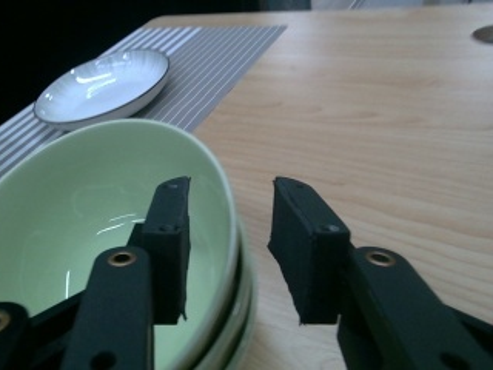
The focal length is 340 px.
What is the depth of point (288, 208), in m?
0.09
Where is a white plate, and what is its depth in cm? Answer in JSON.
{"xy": [110, 87], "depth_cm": 46.9}
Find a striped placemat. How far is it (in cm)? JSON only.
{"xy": [213, 53], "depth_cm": 48.1}
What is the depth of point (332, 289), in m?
0.08
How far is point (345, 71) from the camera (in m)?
0.36
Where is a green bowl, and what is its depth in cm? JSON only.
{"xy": [62, 207], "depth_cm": 20.2}
